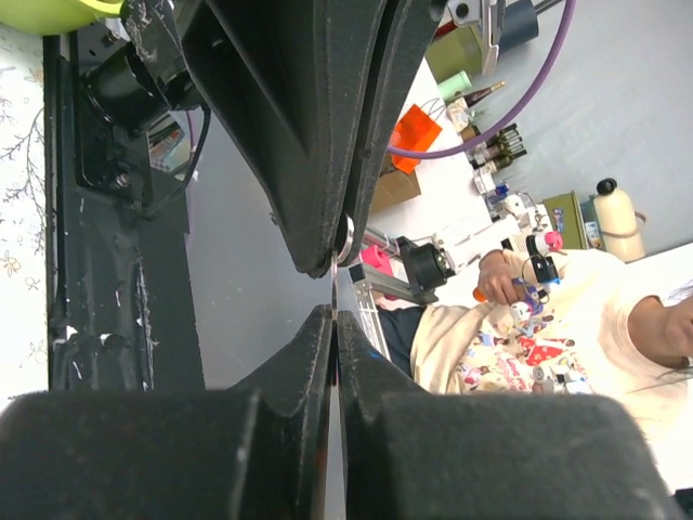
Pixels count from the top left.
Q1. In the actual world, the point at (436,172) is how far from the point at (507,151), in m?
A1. 0.407 meters

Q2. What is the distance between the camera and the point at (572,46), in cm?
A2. 230.4 centimeters

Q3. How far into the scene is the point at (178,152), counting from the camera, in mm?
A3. 466 millimeters

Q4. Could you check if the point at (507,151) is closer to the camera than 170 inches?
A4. yes

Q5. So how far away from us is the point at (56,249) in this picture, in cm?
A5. 30.8 centimeters

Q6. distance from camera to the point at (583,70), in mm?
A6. 2273 millimeters

